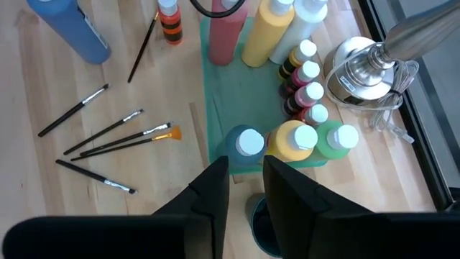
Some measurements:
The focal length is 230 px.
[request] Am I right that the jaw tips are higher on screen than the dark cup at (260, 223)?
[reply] Yes.
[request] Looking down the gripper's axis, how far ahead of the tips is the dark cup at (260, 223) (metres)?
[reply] ~0.188 m.
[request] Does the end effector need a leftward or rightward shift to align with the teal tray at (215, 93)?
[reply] Left.
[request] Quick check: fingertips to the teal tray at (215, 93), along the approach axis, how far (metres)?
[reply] ~0.321 m.
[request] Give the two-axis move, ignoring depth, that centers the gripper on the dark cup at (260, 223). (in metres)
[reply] Right: 0.038 m and down: 0.209 m.
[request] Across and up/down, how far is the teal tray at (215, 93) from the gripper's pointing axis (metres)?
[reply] Left: 0.036 m and down: 0.036 m.
